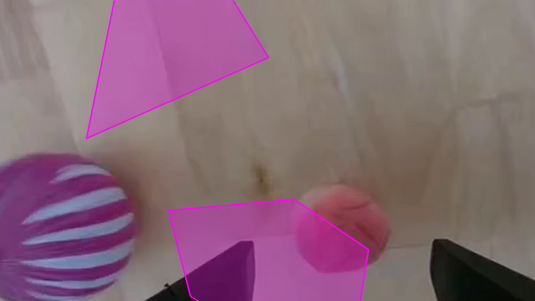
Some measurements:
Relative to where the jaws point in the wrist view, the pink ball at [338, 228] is 0.5 centimetres up.
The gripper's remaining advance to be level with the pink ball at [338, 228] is 0.7 centimetres.
